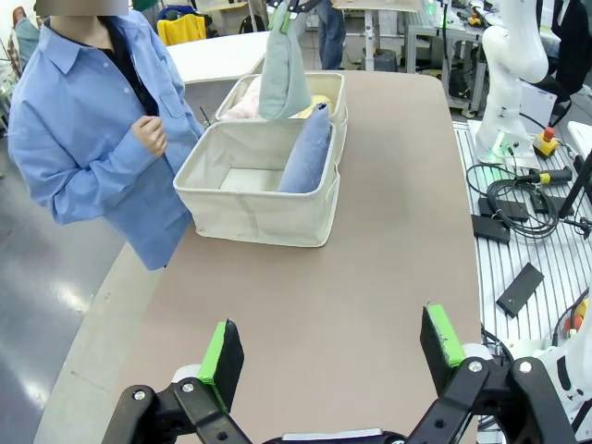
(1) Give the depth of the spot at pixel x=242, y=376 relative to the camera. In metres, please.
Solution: About 0.489 metres from the camera.
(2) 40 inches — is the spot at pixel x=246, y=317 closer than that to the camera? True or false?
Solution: True.
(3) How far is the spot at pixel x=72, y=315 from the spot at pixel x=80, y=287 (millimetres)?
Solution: That's roughly 198 millimetres.
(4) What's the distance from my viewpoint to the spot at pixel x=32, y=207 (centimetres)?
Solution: It's roughly 232.9 centimetres from the lens.
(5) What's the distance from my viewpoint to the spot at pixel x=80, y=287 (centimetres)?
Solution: 172.9 centimetres or so.
